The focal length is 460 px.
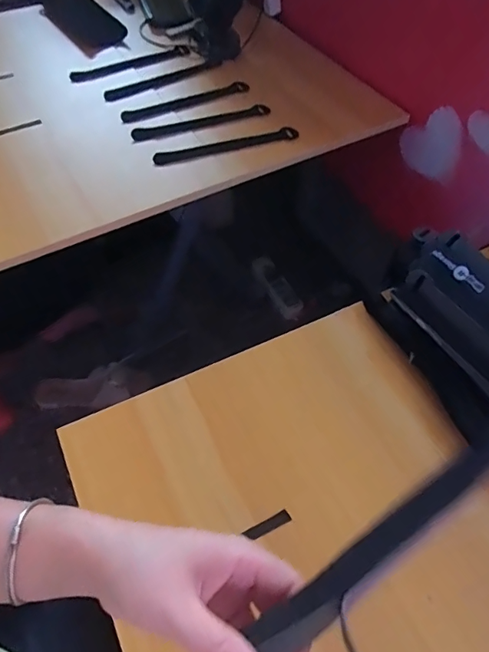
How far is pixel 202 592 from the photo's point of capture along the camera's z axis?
24.6 cm

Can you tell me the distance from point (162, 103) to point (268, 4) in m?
0.431

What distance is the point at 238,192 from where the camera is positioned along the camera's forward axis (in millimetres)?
1081

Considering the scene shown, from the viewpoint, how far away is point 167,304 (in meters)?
1.171

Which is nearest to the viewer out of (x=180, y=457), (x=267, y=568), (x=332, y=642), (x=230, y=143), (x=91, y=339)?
(x=267, y=568)

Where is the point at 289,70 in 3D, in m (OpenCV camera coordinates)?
(0.076, -0.429, 0.771)

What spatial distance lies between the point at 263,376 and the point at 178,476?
127 millimetres

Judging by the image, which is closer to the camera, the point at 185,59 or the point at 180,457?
the point at 180,457

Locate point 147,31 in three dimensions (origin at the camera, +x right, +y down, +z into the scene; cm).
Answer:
(-18.5, -56.1, 87.7)

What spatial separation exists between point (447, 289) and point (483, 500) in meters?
0.196

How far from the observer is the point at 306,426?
1.532 ft

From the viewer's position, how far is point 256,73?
749 millimetres

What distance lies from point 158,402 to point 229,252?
2.470 ft

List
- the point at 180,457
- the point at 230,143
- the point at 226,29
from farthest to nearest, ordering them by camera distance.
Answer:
the point at 226,29
the point at 230,143
the point at 180,457

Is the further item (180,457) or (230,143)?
(230,143)

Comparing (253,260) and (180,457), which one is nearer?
(180,457)

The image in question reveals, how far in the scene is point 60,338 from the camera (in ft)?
3.575

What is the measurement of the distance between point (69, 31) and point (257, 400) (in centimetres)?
96.7

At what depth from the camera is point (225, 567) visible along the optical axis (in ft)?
0.819

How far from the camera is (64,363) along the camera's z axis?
1140 millimetres

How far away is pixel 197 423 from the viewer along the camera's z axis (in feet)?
1.476

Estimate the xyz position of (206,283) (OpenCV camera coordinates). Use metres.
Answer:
(-0.095, -0.107, 1.166)

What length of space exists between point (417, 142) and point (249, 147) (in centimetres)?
29.4
